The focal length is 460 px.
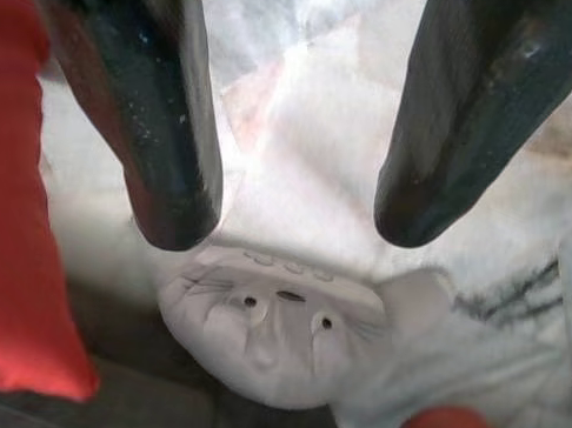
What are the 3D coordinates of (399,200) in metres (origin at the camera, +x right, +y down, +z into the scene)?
(0.022, -0.003, 0.093)

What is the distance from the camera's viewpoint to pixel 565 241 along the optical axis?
2.536 feet

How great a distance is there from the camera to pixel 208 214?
0.091 meters

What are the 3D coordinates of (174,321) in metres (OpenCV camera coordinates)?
(-0.159, 0.154, 0.652)

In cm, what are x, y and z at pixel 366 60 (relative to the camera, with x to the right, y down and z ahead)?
(11.1, -21.2, 65.5)

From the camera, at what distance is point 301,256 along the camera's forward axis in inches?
30.44

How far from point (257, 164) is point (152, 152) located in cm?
65.0

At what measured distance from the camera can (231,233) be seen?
29.80 inches

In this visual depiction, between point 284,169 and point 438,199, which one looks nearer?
point 438,199

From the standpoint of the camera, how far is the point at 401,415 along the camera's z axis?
3.015 ft

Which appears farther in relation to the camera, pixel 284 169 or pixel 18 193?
pixel 284 169

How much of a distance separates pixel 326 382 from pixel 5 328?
0.435 meters

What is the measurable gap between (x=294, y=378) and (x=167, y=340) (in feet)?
0.656

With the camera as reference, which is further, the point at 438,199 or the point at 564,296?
the point at 564,296

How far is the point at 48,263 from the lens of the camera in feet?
1.185

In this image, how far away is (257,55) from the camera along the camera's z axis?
0.650 metres

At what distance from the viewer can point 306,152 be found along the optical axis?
704mm

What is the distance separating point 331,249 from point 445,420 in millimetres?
410

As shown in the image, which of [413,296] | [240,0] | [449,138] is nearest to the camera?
[449,138]

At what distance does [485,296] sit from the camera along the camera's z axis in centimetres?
81.2

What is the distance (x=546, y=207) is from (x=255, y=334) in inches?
19.67

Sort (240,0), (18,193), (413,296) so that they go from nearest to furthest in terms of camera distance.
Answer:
(18,193) < (240,0) < (413,296)

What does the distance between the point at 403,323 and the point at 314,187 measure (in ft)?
0.852
